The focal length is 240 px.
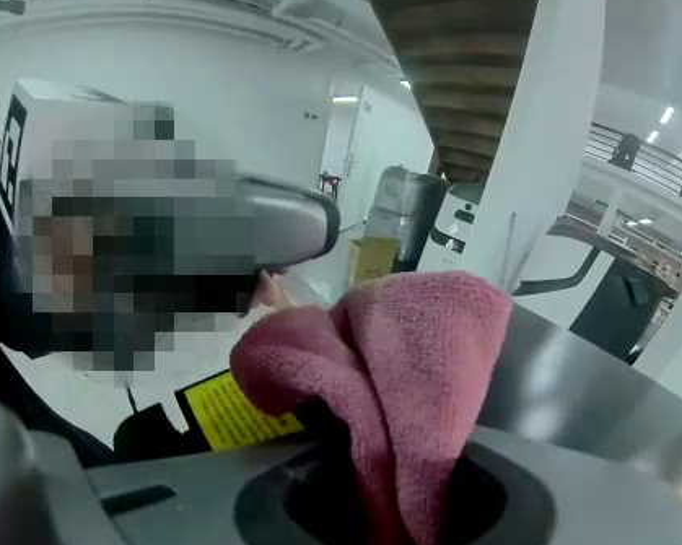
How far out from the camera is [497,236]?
992 millimetres

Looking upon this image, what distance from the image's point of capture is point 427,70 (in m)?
1.826

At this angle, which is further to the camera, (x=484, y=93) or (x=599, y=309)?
(x=484, y=93)

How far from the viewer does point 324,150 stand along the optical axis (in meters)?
3.339

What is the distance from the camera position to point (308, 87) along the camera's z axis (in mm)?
2743

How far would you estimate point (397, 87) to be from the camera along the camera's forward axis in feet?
10.458

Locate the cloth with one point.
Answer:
(384,360)

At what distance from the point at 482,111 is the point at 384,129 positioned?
5.892 feet

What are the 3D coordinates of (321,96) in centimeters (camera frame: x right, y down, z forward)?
(-33.4, -224.6, 289.5)

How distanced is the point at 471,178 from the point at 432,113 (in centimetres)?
98.9

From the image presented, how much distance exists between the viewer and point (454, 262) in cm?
174.7

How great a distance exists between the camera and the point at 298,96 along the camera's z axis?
274.1 cm

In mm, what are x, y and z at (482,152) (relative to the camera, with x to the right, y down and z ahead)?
(1456, -1351, 2247)

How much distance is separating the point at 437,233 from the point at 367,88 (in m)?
2.383

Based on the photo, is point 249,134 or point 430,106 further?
point 249,134

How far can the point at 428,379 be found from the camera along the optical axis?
0.064 meters

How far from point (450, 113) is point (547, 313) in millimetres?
2162
